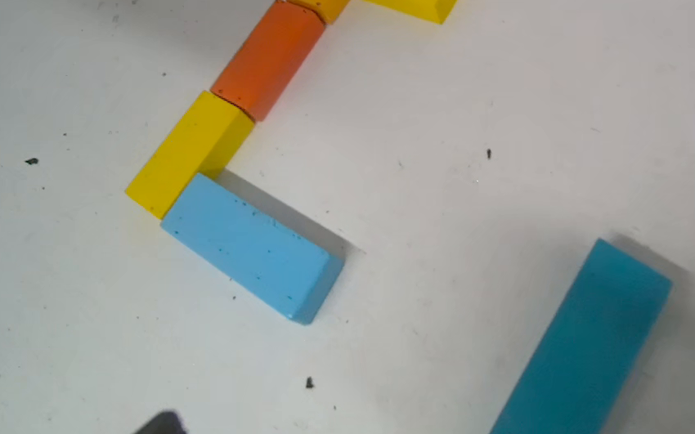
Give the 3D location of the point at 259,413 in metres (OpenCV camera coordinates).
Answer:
(-0.032, 0.070, 0.242)

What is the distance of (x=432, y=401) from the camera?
21.5 centimetres

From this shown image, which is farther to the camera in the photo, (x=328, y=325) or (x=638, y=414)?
(x=328, y=325)

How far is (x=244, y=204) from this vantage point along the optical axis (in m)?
0.264

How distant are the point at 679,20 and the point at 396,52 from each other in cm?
13.7

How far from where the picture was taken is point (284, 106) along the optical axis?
0.967 ft

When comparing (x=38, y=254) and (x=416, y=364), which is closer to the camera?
(x=416, y=364)

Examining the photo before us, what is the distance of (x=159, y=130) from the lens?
0.322 meters

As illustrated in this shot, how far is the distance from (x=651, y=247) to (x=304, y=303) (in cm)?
13.9

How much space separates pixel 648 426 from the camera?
182 mm

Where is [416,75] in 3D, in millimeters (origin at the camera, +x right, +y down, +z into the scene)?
(35, -67, 268)

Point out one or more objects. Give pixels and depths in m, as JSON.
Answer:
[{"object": "teal block", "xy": [574, 382], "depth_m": 0.185}]

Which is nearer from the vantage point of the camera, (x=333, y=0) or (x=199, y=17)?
(x=333, y=0)

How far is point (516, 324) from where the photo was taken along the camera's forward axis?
0.691ft

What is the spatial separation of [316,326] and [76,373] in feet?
0.377

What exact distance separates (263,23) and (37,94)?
0.160 m

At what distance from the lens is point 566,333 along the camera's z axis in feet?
0.626

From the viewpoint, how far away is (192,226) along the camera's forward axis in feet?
0.889
